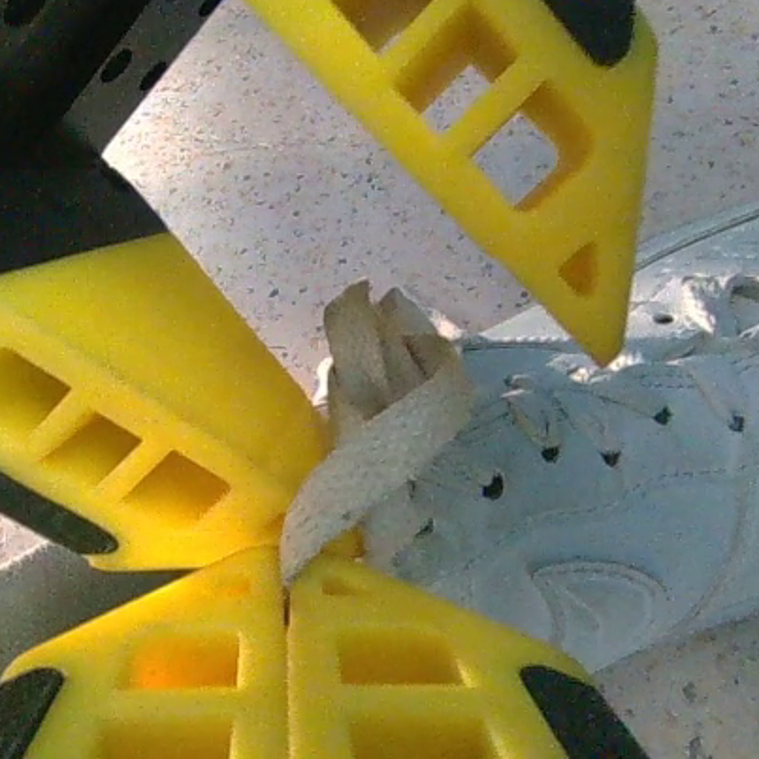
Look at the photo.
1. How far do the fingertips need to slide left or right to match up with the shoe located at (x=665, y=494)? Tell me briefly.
0.068 m to the right or so.
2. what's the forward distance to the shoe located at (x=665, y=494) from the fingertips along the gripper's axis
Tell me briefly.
0.035 m ahead.
